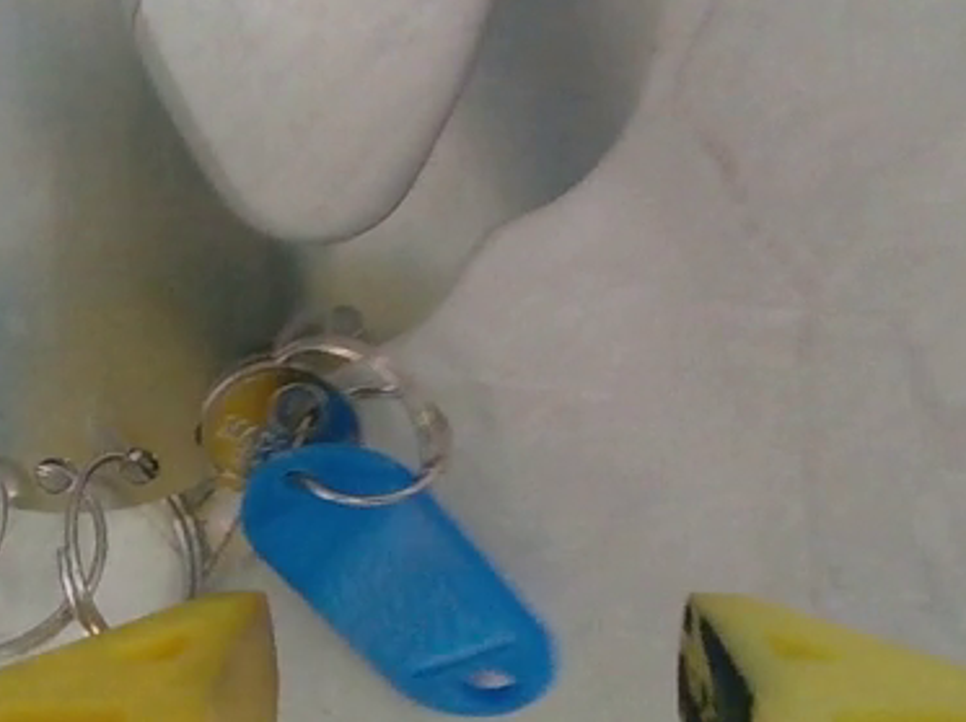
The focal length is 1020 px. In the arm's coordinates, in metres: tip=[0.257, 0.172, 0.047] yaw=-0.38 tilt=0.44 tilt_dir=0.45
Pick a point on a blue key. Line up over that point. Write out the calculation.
Blue key: at (400, 601)
Spot straight below the gripper: (407, 537)
Offset right in the picture ≈ -0.001 m
Offset up in the picture ≈ -0.008 m
Picture right, in the arm's axes = (cos(yaw), sin(yaw)) = (cos(-0.38), sin(-0.38)) = (0.929, -0.371)
Picture up, in the arm's axes = (-sin(yaw), cos(yaw)) = (0.371, 0.929)
Move = offset right × picture right + offset up × picture up = -0.001 × (0.929, -0.371) + (-0.008) × (0.371, 0.929) = (-0.004, -0.007) m
Target = tip + move = (0.257, 0.172) + (-0.004, -0.007) = (0.253, 0.165) m
Distance to move = √((-0.004)² + (-0.007)²) = 0.008 m
Already lined up (within 0.02 m)? 0.008 < 0.02, so yes
